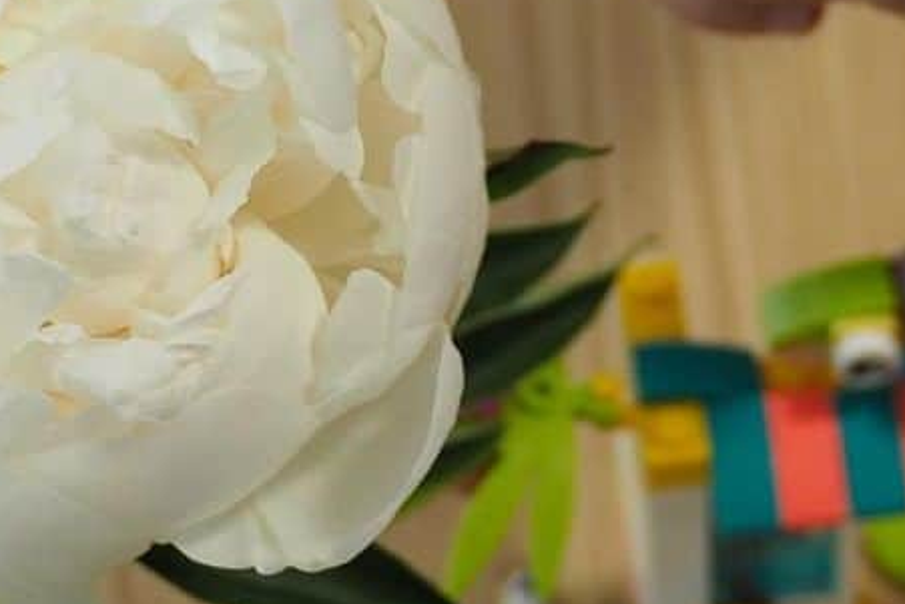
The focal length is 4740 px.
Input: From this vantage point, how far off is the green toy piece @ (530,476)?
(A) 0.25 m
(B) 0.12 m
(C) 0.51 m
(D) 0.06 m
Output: (C) 0.51 m
